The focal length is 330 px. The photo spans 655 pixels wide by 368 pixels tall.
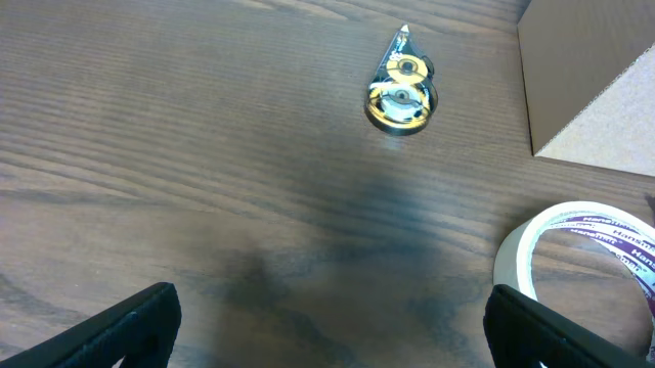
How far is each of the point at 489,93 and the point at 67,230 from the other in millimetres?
279

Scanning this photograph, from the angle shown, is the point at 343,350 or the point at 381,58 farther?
the point at 381,58

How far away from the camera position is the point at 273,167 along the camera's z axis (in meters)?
0.202

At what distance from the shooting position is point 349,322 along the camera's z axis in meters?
0.164

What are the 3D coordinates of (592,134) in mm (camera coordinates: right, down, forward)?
(143, -28, 180)

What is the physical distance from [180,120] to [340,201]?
0.118 metres

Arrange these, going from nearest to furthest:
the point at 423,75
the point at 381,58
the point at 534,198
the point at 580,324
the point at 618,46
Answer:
the point at 618,46 → the point at 580,324 → the point at 534,198 → the point at 423,75 → the point at 381,58

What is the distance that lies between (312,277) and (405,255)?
2.04 inches

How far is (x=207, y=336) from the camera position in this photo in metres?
0.159

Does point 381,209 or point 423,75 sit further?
point 423,75

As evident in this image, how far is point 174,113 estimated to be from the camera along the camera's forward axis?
21.7 cm

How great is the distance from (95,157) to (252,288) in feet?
0.420

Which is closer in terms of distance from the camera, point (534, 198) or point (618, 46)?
point (618, 46)

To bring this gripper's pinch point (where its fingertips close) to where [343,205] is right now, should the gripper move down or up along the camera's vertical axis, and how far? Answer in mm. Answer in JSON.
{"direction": "up", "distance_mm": 21}

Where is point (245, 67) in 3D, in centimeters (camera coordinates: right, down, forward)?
(-6.2, -8.4, 23.8)

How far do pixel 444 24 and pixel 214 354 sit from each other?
28.2cm

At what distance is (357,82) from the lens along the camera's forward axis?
23.6 centimetres

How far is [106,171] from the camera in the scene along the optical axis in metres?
0.197

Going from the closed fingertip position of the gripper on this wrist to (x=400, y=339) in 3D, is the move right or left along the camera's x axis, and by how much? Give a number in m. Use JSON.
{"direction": "right", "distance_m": 0.035}

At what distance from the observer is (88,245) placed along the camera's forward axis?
176mm

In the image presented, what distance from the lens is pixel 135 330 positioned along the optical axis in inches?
3.01

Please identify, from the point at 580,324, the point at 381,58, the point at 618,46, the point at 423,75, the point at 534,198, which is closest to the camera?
the point at 618,46

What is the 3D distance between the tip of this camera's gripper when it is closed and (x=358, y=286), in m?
0.081

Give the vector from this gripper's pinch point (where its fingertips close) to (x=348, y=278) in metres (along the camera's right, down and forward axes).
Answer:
(0.010, 0.015, 0.079)

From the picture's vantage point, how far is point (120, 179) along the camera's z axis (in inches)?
7.66

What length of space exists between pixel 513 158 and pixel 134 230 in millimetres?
231

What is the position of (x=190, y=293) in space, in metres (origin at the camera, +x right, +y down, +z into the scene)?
(-0.071, 0.055, 0.167)
